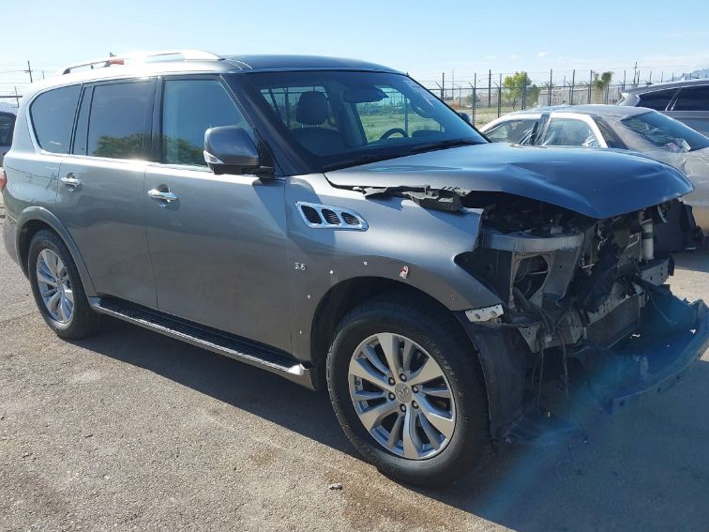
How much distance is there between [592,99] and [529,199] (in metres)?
37.5

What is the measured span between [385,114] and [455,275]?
1.85 meters

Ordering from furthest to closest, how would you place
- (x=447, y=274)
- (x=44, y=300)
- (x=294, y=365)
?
(x=44, y=300)
(x=294, y=365)
(x=447, y=274)

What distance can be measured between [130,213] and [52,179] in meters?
1.07

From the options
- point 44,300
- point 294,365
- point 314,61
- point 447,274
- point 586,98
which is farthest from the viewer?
point 586,98

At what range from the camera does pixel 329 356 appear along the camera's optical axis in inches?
133

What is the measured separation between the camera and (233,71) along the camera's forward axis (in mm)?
3837

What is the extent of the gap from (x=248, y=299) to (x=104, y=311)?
1644 millimetres

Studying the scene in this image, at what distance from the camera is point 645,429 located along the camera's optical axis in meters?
3.69

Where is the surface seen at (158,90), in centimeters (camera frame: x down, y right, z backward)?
(-111, -123, -422)

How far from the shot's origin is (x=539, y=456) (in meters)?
3.49

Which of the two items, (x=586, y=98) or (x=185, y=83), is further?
(x=586, y=98)

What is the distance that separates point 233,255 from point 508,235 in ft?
5.24

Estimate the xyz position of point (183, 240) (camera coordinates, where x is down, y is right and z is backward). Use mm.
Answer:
(-150, -1014, -3974)

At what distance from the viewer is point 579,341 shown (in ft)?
10.2

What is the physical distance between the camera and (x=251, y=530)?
300cm

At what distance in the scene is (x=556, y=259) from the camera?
306cm

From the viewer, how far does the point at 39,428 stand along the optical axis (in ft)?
13.3

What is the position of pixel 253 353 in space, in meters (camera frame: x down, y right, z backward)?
(0.49, -0.57, -3.79)

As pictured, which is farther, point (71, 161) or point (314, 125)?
point (71, 161)

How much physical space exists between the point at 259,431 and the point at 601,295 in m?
2.05

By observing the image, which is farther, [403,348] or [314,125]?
[314,125]

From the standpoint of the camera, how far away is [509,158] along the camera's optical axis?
3.47 meters
